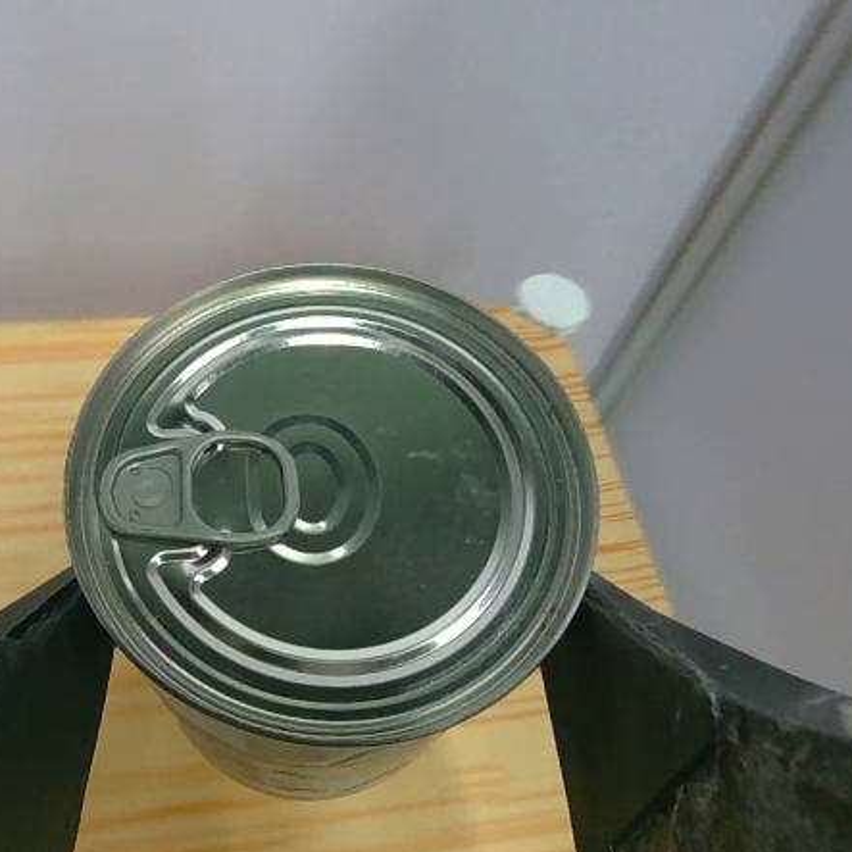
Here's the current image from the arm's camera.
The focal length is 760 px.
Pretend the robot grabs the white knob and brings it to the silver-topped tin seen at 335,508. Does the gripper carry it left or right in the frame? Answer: left
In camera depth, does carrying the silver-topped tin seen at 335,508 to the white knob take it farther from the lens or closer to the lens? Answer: farther
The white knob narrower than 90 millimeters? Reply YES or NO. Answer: YES.
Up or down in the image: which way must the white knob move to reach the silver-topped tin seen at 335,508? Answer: down
